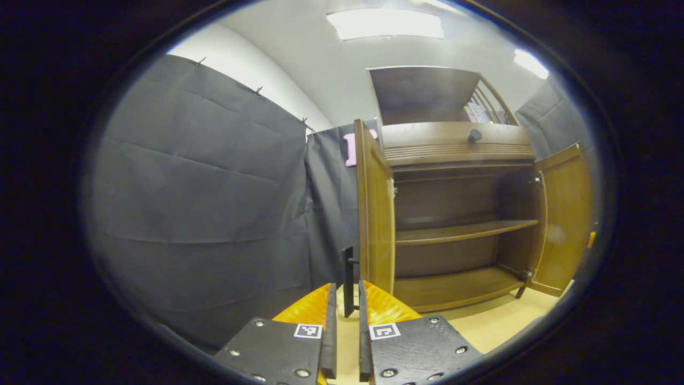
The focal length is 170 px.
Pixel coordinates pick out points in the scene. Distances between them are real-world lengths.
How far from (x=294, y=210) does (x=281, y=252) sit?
29.8 cm

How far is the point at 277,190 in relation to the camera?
93.7 cm

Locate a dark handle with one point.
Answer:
(349, 280)

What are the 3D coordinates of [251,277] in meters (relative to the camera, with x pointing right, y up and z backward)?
(-0.459, -0.474, -0.690)

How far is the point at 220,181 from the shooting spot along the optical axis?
2.107 feet

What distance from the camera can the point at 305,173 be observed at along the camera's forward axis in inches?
45.72

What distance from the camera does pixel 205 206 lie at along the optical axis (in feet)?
1.86

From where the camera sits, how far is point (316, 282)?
1036mm

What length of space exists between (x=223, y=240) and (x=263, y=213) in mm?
282

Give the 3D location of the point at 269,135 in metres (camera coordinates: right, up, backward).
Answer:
(-0.443, 0.408, -0.912)

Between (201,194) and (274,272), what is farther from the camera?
(274,272)

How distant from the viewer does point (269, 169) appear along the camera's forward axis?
35.66 inches

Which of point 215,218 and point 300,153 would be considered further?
point 300,153

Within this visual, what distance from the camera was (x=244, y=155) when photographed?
762 mm

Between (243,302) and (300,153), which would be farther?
(300,153)

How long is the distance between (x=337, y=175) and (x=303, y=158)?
30.2 cm

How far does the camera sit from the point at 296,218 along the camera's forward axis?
1.04 meters

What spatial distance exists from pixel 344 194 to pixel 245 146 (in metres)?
0.67
